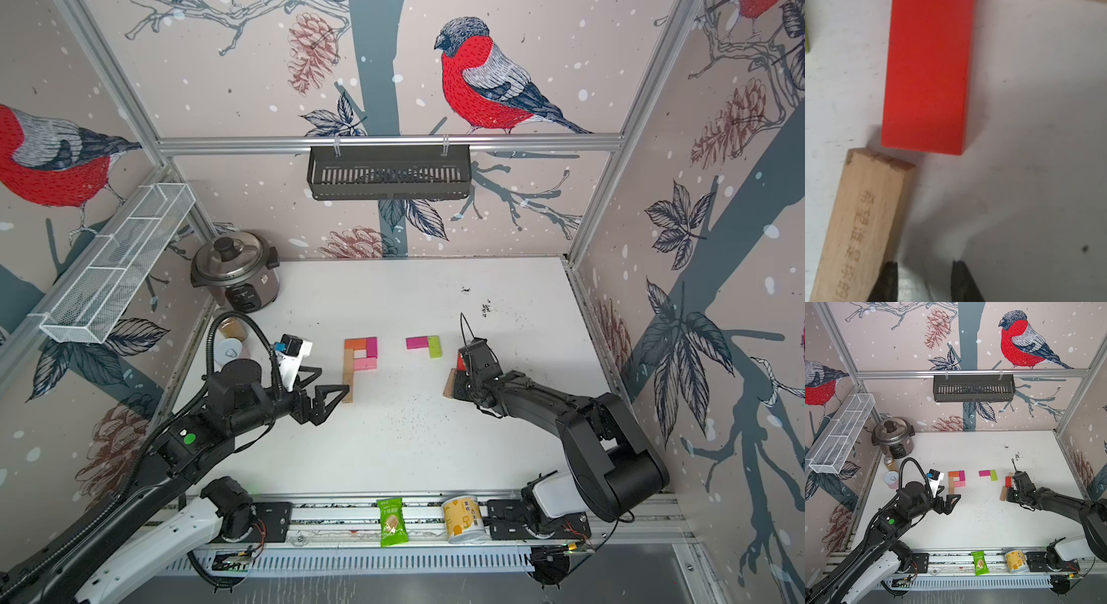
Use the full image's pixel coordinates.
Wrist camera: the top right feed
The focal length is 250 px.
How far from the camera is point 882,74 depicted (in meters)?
0.102

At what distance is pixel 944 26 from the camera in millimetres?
85

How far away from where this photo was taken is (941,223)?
0.338 feet

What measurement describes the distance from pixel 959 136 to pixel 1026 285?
0.058 m

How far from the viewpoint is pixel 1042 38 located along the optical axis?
0.095 meters

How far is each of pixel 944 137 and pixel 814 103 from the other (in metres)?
0.064

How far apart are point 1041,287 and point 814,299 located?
0.087 m

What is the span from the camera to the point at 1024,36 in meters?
0.096

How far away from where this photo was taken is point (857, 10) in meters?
0.102

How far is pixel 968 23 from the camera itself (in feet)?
0.277

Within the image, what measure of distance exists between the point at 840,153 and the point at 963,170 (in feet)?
0.177

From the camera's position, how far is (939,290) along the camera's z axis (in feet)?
0.345

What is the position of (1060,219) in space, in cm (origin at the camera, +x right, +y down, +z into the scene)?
(3.6, 2.2, 9.9)

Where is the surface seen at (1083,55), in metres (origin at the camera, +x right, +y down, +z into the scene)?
(0.044, -0.032, 0.095)
